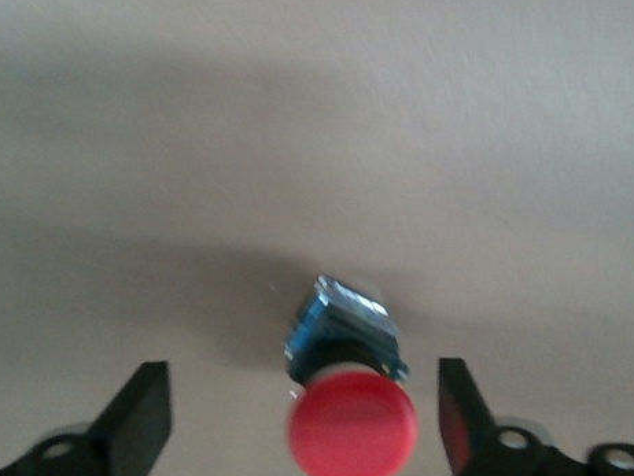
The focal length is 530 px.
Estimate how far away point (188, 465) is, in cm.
23.3
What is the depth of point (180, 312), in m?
0.219
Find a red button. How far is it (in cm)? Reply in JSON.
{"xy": [354, 419], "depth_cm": 15.0}
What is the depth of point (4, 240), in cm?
20.9
